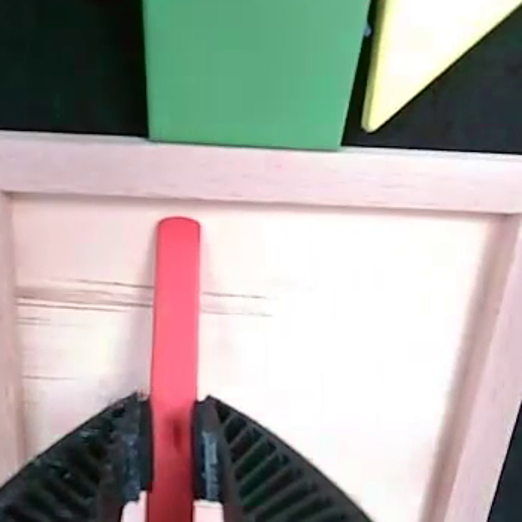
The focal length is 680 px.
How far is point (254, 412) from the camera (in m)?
0.165
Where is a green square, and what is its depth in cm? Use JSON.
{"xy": [251, 57], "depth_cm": 12.2}
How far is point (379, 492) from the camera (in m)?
0.177
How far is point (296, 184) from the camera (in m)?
0.136
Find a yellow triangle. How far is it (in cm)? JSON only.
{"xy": [442, 42], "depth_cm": 12.7}
